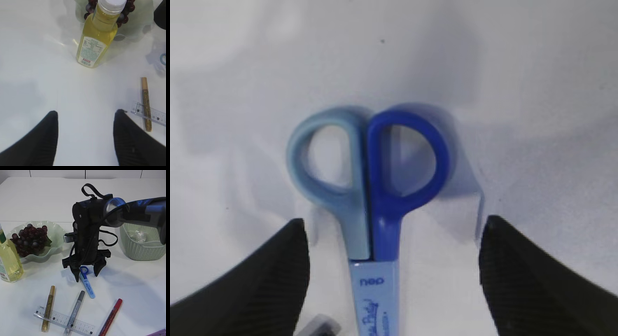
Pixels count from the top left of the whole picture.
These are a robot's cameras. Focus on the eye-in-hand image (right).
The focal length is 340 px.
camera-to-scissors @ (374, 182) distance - 109 mm
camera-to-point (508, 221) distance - 122 mm
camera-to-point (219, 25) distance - 101 mm
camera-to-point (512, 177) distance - 116 mm
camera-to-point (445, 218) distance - 123 mm
